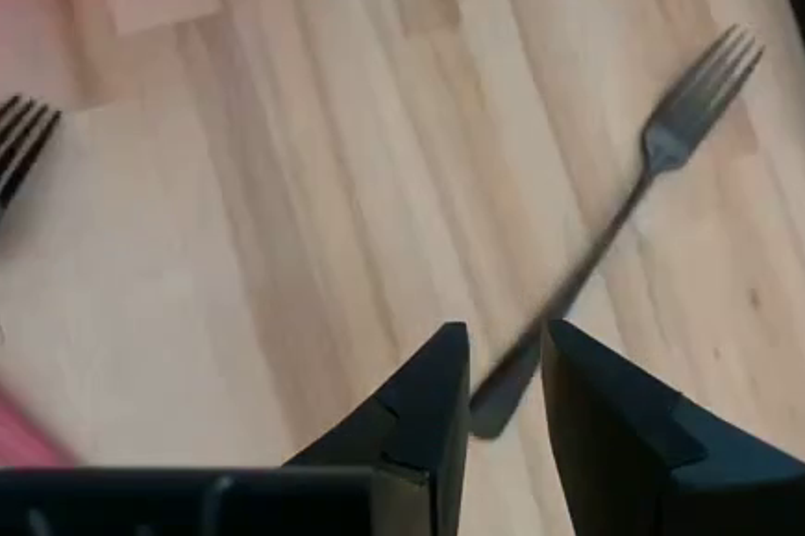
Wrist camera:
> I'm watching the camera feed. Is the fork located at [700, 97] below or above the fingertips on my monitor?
The fork located at [700, 97] appears above the fingertips in the image.
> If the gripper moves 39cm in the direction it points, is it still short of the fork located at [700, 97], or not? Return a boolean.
false
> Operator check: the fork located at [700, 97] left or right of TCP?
I'd say right.
